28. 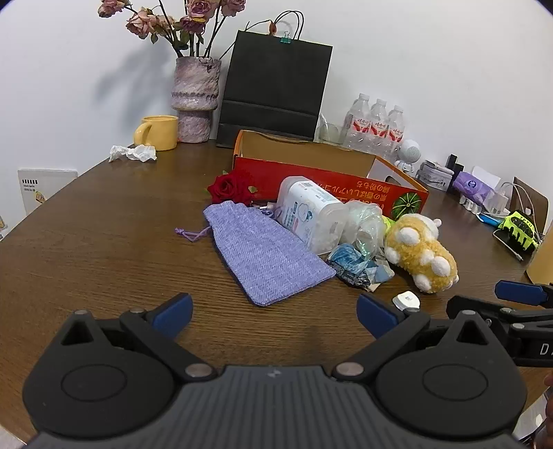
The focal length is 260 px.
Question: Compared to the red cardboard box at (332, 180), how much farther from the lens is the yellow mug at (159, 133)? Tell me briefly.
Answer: 6.8 inches farther.

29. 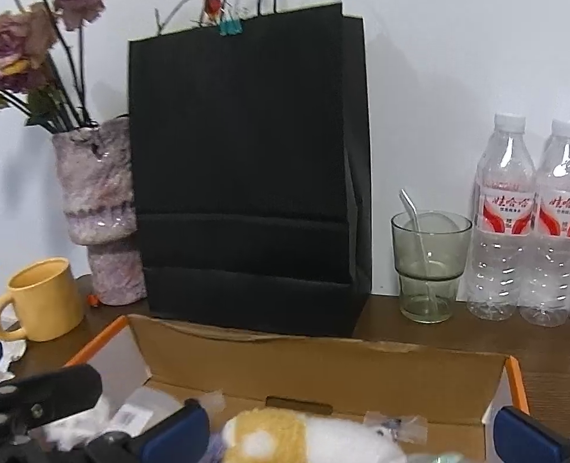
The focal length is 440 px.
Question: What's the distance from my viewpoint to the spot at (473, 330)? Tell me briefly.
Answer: Somewhere near 17.1 inches.

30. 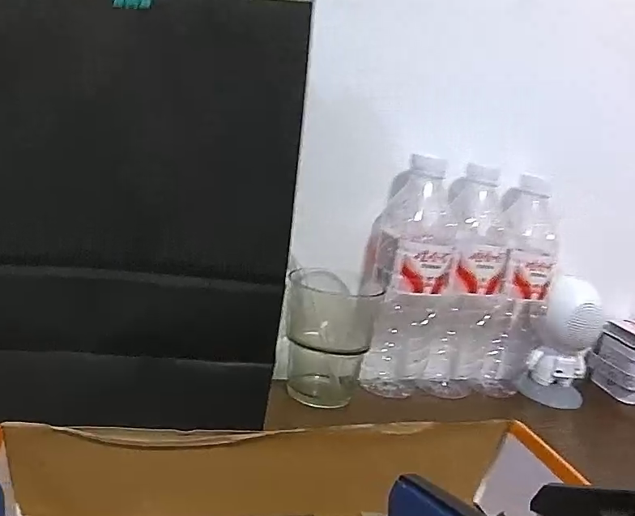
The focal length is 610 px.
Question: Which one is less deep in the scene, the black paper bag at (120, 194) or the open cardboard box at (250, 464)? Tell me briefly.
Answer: The open cardboard box is closer.

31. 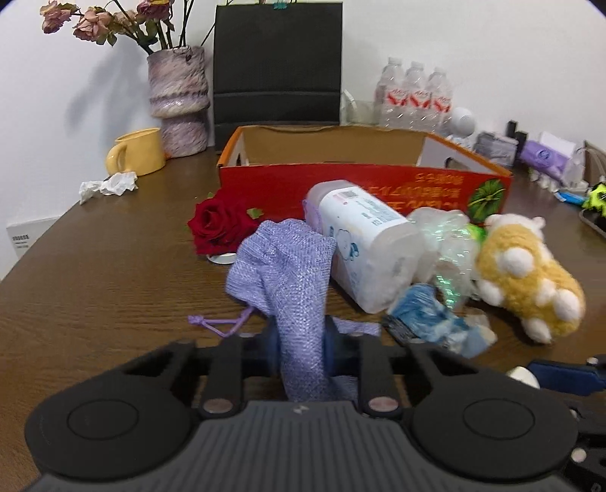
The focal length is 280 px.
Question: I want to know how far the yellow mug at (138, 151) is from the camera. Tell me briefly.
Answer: Depth: 16.9 inches.

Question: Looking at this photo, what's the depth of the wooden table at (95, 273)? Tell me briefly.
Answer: Roughly 8.7 inches.

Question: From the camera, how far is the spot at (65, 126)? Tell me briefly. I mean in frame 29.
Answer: Estimated at 19.1 inches.

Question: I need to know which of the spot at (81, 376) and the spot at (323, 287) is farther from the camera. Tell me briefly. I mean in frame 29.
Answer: Looks like the spot at (323, 287).

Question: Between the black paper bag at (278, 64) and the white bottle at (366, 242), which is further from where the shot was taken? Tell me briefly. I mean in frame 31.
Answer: The more distant is the black paper bag.

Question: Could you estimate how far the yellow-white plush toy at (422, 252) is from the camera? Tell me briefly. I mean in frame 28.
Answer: 10.2 inches, roughly.

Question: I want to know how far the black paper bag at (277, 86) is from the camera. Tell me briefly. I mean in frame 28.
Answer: It's roughly 23.2 inches from the lens.

